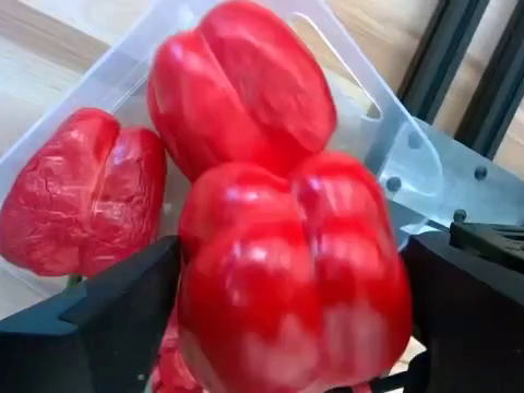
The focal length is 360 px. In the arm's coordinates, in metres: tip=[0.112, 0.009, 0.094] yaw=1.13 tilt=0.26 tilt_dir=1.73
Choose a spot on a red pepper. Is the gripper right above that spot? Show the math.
Red pepper: pixel (293, 289)
Going straight down, the gripper lands at: (301, 256)
Offset right in the picture ≈ -0.011 m
Offset up in the picture ≈ 0.004 m
Picture right, in the arm's axes = (cos(yaw), sin(yaw)) = (cos(1.13), sin(1.13)) = (0.427, 0.904)
Picture up, in the arm's axes = (-sin(yaw), cos(yaw)) = (-0.904, 0.427)
Move = offset right · picture right + offset up · picture up = -0.011 · (0.427, 0.904) + 0.004 · (-0.904, 0.427) = (-0.008, -0.008) m
Target = tip + move = (0.112, 0.009) + (-0.008, -0.008) = (0.104, 0.001) m
Distance to move = √((-0.008)² + (-0.008)²) = 0.011 m
Lined up (within 0.02 m)? 0.011 < 0.02, so yes
